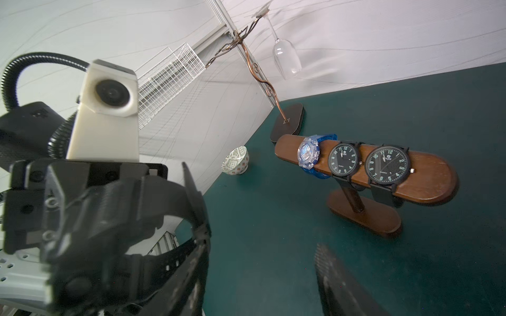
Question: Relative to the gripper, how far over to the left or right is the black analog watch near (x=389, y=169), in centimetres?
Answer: right: 13.0

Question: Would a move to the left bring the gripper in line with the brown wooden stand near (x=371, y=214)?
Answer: No

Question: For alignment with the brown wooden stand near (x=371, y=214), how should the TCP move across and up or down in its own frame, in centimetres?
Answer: right: 18.9; down: 13.2

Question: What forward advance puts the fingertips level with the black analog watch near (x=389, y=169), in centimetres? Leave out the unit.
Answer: 9.2

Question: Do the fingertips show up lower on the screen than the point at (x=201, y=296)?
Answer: No

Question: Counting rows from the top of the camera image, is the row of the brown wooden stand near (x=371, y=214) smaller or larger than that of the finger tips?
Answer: Smaller

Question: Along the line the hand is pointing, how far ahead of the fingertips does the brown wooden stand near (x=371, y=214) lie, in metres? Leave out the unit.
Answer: 0.164

